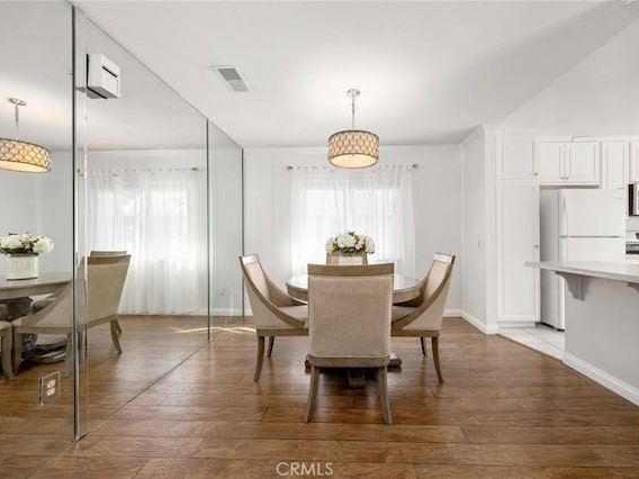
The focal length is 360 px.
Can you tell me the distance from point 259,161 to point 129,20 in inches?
115

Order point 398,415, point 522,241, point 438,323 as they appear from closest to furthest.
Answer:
point 398,415 < point 438,323 < point 522,241

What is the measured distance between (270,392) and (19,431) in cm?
132

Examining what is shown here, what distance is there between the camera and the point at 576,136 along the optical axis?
4.34 m

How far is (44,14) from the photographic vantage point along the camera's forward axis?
1.77m

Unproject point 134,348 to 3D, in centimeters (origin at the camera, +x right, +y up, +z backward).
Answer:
(-126, -74, -247)

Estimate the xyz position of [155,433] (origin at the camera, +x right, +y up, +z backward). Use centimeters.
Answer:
(-89, -105, -197)

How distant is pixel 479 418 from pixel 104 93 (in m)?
2.86

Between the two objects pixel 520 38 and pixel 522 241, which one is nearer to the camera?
pixel 520 38

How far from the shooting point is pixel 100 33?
2.17m

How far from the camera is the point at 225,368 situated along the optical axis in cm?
295

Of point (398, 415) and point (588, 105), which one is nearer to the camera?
point (398, 415)

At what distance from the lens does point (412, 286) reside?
2624 mm

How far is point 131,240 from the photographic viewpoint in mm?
2440

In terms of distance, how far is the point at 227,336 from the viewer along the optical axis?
393cm

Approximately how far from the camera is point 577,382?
256 cm

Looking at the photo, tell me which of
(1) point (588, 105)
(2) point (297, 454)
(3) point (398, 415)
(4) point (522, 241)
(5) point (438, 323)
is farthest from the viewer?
(4) point (522, 241)

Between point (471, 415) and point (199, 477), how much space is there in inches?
59.7

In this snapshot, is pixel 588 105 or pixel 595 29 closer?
pixel 595 29

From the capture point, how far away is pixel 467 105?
3394 mm

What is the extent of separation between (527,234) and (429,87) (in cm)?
223

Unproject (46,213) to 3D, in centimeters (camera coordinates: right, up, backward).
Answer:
(-127, 12, -170)

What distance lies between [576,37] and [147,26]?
2635 mm
